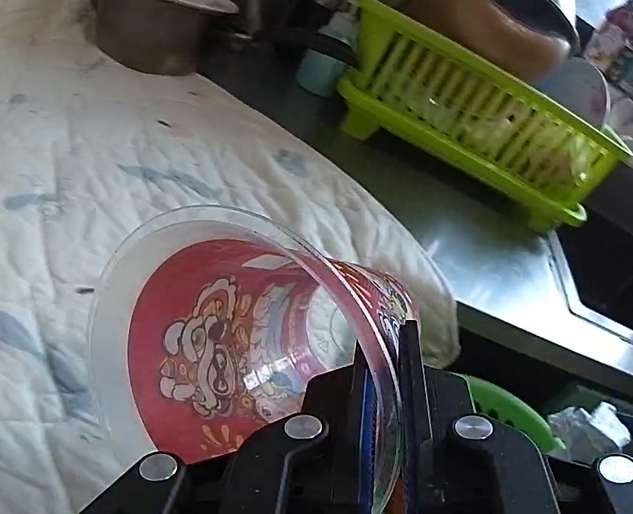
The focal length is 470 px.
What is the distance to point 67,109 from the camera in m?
0.390

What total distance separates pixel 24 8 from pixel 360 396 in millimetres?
605

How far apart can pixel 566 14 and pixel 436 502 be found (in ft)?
1.927

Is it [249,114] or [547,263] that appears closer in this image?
[249,114]

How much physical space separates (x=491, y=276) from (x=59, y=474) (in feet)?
1.488

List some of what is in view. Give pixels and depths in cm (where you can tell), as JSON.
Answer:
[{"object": "red printed plastic cup", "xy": [234, 333]}, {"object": "metal pot", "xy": [158, 23], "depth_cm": 45.5}]

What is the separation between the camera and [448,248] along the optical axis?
1.632 feet

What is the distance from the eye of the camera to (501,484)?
62 millimetres

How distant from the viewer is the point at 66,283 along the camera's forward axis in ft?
0.886

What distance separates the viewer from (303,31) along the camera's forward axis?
1.695 ft

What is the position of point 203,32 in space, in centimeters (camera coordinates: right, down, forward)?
(-13.9, -25.5, 49.1)

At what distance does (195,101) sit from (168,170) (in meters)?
0.146

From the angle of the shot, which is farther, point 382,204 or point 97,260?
point 382,204

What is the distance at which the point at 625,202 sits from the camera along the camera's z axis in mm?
839

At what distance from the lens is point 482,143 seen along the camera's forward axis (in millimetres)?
566

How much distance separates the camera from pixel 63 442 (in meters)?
0.202

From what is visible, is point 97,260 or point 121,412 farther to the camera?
point 97,260

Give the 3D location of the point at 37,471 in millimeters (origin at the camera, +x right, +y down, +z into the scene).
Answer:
(-142, 108, 184)
